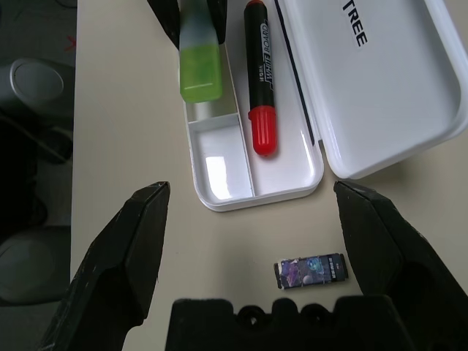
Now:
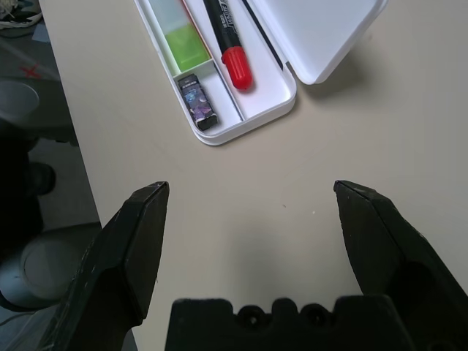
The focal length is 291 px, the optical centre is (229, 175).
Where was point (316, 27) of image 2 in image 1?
[362, 119]
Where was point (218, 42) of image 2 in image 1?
[250, 96]
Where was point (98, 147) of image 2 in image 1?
[93, 175]
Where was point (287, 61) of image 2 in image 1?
[320, 139]
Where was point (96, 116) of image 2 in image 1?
[101, 141]
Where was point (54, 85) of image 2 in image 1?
hidden
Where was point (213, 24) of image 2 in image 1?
[250, 76]
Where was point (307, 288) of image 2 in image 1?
out of view
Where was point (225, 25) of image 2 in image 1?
[262, 78]
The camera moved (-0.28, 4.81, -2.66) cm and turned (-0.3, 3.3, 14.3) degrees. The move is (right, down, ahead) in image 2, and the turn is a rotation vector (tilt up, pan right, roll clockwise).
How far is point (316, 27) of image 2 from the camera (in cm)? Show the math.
Match in image 1: (362, 119)
Lens distortion: small
Without the rotation = (362, 119) rotated by (0.3, -3.3, -14.3) degrees = (325, 90)
Parallax in y = 90 - 27 = 63 px
Pixels from centre = 90 - 175 = -85 px
Depth = (focal length * move down - pixels from centre * move ahead) / parallax = (291 * 4.81 - (-85) * (-2.66)) / 63 = (1399.71 - 226.1) / 63 = 1173.61 / 63 = 18.6 cm
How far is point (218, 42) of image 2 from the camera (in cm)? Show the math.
Match in image 1: (250, 96)
Lens distortion: small
Without the rotation = (250, 96) rotated by (0.3, -3.3, -14.3) degrees = (213, 94)
Parallax in y = 94 - 42 = 52 px
Pixels from centre = 94 - 175 = -81 px
Depth = (focal length * move down - pixels from centre * move ahead) / parallax = (291 * 4.81 - (-81) * (-2.66)) / 52 = (1399.71 - 215.46) / 52 = 1184.25 / 52 = 22.8 cm
